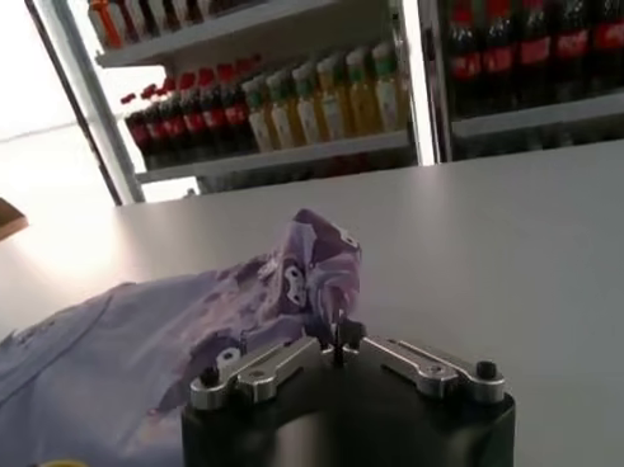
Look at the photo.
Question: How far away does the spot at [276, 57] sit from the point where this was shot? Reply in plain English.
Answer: I'd estimate 141 cm.

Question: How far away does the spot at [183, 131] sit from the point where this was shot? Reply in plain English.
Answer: I'd estimate 127 cm.

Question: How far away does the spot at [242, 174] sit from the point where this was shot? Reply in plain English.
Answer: I'd estimate 149 cm.

